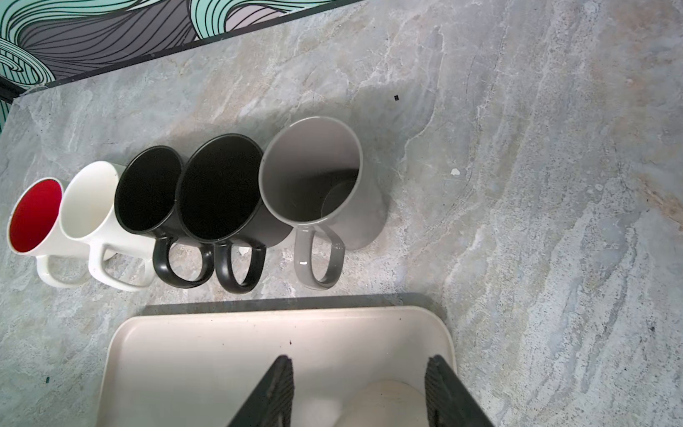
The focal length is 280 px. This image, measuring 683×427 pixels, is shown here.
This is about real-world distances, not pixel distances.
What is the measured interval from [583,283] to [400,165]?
18.9 centimetres

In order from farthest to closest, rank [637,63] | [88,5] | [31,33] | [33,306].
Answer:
1. [31,33]
2. [88,5]
3. [33,306]
4. [637,63]

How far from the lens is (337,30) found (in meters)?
0.378

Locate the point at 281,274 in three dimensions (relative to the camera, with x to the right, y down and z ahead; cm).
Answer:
(-6.5, 6.3, 31.1)

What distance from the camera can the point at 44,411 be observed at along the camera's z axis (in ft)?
1.186

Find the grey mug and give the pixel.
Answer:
[314,182]

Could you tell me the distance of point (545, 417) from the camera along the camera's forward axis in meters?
0.211

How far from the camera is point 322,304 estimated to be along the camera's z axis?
288 mm

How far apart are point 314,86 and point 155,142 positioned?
25.4 cm

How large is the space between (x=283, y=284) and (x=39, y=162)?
1.668 feet

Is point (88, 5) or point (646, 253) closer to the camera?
point (646, 253)

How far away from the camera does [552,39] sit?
284 millimetres

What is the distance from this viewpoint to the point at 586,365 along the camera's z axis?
0.210m

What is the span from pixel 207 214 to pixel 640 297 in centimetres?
37.2

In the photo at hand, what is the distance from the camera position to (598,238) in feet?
0.748

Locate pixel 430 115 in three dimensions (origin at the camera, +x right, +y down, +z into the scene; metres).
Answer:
(0.099, -0.102, 0.304)

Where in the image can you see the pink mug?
(378, 414)

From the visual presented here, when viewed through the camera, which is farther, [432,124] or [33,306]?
[33,306]

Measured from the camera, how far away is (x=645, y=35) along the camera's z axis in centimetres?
25.6
